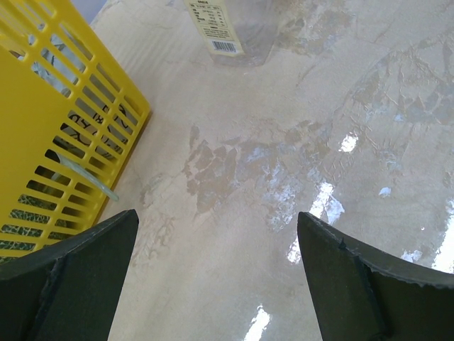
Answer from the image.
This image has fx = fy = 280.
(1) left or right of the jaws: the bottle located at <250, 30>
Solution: right
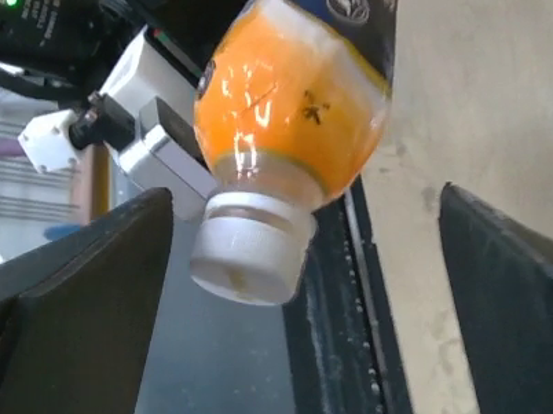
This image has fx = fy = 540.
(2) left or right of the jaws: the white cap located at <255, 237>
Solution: left
